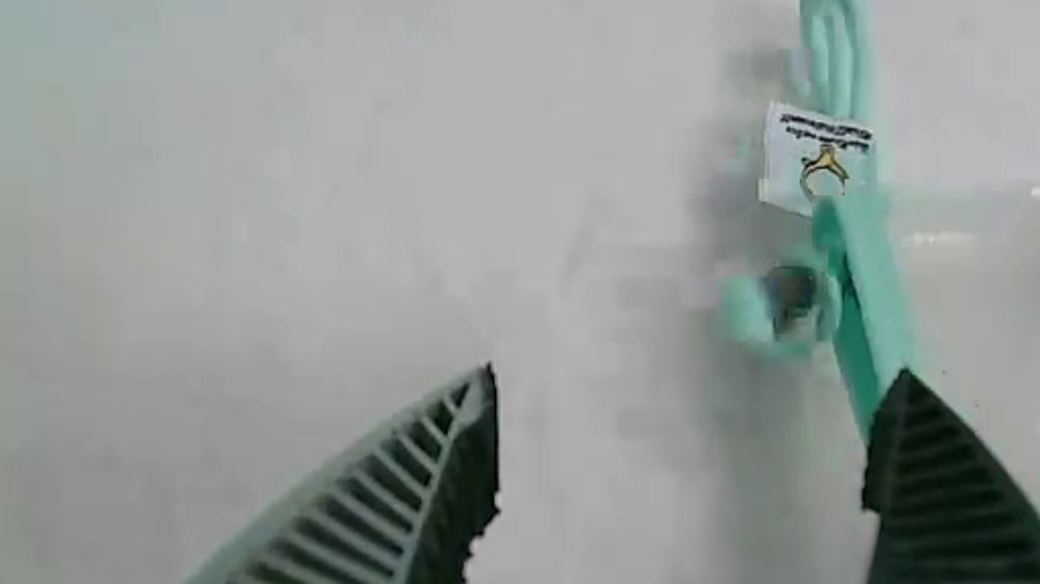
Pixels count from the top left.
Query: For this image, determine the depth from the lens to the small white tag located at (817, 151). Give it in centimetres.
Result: 21 cm
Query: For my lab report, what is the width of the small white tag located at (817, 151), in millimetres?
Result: 24 mm
